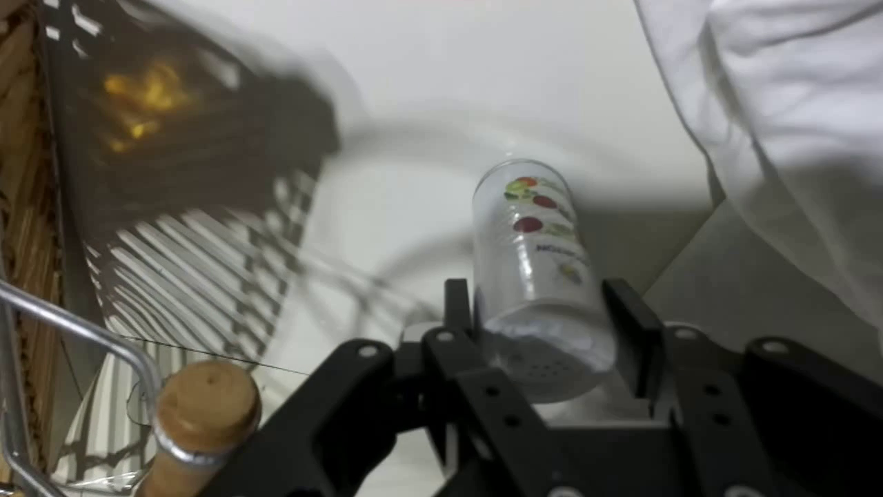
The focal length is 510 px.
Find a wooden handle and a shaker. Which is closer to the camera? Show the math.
Wooden handle: at (206, 407), depth ≈ 10.7 cm
Shaker: at (531, 234), depth ≈ 16.2 cm
Depths: 10.7 < 16.2
Closer to the camera: wooden handle
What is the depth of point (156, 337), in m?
0.298
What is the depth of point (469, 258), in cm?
23.8
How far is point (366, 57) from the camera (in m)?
0.185
